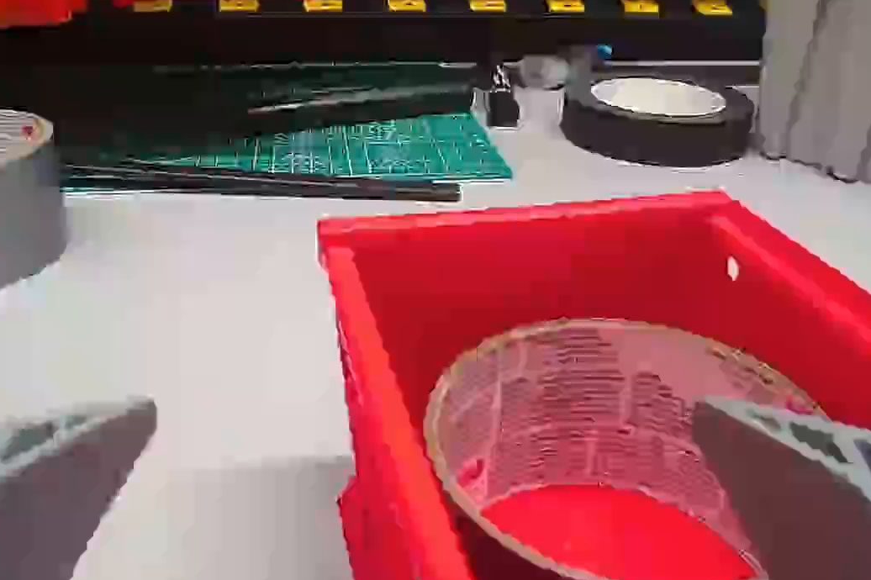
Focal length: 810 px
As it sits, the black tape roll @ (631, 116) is 2.5 centimeters tall.
